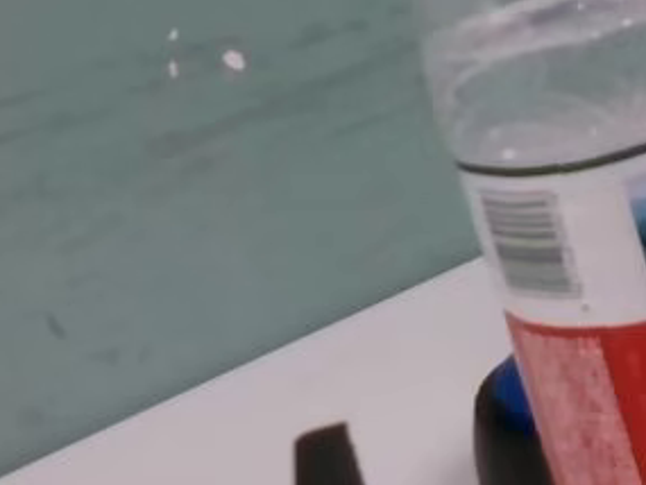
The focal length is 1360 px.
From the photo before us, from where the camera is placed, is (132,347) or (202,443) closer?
(202,443)

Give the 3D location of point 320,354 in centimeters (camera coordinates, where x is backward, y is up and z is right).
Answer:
(-57.7, -4.7, -0.1)

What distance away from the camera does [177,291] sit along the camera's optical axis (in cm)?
57.2

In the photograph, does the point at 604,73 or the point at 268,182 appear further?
the point at 268,182

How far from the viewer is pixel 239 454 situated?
51.2 cm

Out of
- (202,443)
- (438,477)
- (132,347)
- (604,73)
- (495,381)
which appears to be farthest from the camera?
(132,347)

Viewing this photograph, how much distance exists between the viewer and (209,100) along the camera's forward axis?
563 millimetres

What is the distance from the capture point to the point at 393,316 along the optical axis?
1.953 feet

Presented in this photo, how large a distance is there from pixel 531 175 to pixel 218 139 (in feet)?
0.975

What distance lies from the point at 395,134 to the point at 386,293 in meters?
0.072

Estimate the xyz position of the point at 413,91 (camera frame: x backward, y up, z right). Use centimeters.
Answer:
(-60.3, 6.7, 4.0)

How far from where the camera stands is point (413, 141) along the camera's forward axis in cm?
60.7

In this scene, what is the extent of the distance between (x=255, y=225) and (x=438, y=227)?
90mm

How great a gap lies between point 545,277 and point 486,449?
132 millimetres

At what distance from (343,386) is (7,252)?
0.143 m

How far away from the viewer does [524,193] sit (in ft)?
0.946

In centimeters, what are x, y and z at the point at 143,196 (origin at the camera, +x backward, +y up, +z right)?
(-55.9, 1.9, -7.4)

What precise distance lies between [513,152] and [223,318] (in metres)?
0.312

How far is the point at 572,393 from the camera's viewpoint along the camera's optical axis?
303 mm

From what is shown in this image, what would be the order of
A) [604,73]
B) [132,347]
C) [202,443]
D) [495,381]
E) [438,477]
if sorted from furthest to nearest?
[132,347] → [202,443] → [438,477] → [495,381] → [604,73]

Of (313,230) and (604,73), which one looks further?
(313,230)

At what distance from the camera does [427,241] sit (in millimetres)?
619

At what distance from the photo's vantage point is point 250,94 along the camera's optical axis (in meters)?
0.571
